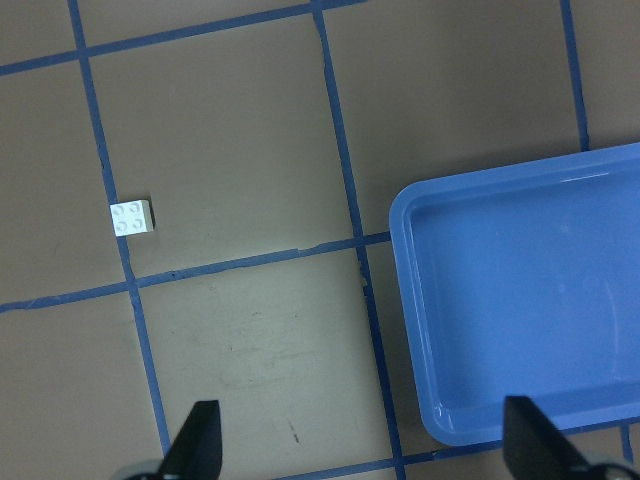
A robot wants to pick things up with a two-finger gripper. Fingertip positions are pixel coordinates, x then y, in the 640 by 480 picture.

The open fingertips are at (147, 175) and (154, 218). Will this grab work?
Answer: No

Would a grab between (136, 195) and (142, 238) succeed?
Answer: Yes

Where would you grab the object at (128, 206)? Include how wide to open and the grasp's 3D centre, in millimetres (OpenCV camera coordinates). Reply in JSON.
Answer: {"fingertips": [[108, 222], [160, 213]], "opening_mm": 55, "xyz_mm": [-192, -25, 473]}

